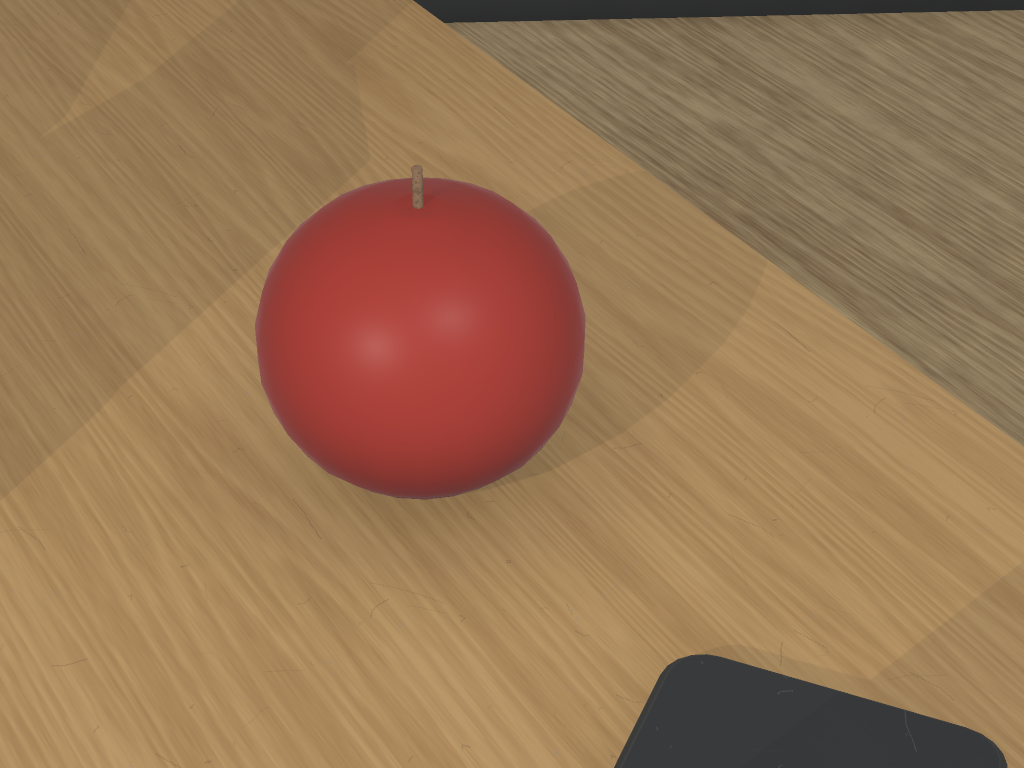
depth to the spot at [841, 17]:
113.4 in
measured depth of the spot at [325, 199]:
23.0 in
nearest pick (the spot at [481, 307], the spot at [552, 26]):
The spot at [481, 307]
far object the spot at [740, 270] vs the spot at [526, 653]:
The spot at [740, 270]
